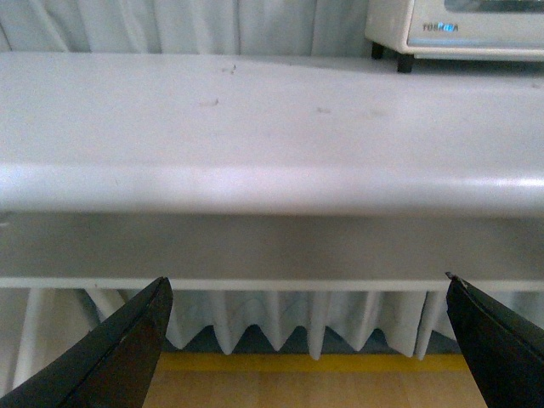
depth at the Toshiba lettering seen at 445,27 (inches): 15.5
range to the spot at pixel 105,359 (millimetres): 68
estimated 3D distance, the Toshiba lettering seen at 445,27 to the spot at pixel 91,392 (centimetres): 47.5
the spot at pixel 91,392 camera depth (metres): 0.064
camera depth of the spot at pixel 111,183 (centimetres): 20.8
